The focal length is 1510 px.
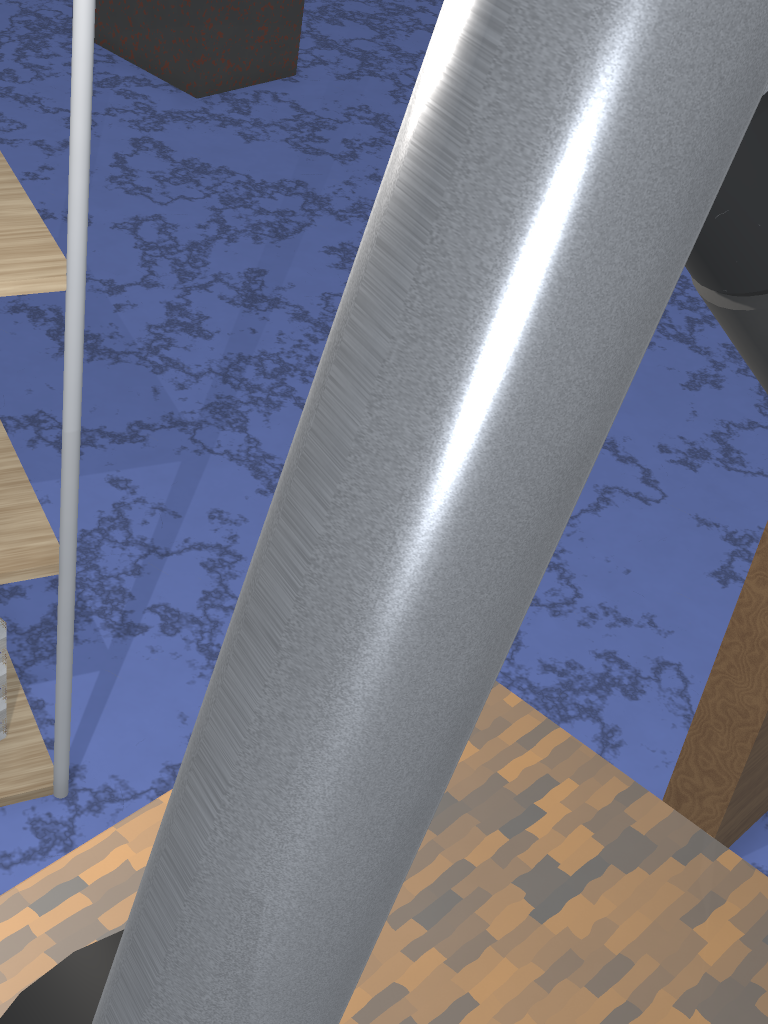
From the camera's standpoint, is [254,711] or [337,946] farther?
[337,946]

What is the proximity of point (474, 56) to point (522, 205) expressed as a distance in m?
0.03

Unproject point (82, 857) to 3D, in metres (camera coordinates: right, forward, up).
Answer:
(-0.147, 0.733, -0.168)

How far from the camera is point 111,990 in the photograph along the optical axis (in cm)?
38.5

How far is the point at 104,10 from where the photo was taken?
10.991 feet

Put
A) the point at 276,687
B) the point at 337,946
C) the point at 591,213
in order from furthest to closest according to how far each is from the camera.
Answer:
1. the point at 337,946
2. the point at 276,687
3. the point at 591,213

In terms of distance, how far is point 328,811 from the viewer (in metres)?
0.33

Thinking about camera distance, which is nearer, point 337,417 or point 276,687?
point 337,417

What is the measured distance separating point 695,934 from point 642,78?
0.59m

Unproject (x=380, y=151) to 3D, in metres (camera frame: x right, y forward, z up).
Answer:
(-0.007, 3.172, 0.759)

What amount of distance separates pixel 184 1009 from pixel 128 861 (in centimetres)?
38.7

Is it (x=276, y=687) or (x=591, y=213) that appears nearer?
(x=591, y=213)

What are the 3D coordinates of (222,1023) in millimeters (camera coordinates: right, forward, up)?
(-38, 358, -122)

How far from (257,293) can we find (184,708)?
102.7 cm

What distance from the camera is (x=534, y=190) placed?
0.26 metres

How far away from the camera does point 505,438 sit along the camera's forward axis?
0.28 meters

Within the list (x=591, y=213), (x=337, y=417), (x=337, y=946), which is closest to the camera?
(x=591, y=213)

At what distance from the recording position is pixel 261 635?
0.32m

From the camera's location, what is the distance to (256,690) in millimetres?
322

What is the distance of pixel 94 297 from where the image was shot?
251.4 cm

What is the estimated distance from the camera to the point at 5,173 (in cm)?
140.6

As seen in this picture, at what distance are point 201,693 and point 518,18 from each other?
62.99 inches

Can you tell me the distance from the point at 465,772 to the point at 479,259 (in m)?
0.58
